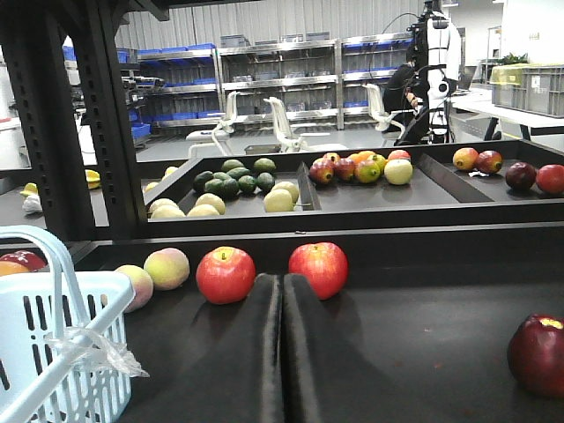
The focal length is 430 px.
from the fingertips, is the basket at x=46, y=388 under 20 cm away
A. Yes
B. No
B
